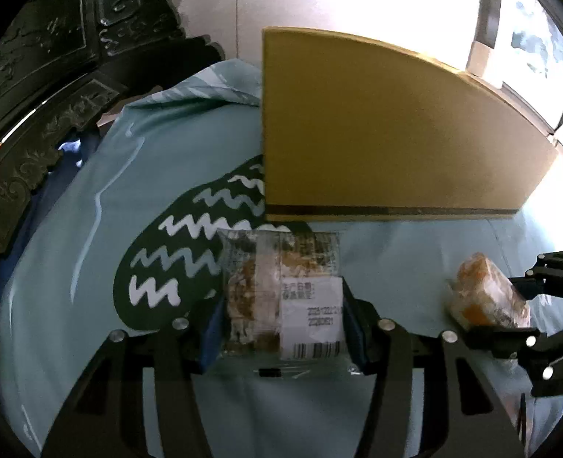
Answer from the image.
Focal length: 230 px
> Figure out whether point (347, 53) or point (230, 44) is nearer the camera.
point (347, 53)
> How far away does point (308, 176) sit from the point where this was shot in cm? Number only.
12.3
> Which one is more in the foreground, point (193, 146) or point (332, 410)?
point (332, 410)
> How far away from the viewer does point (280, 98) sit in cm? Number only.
8.5
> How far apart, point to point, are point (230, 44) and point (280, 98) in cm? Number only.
31.5
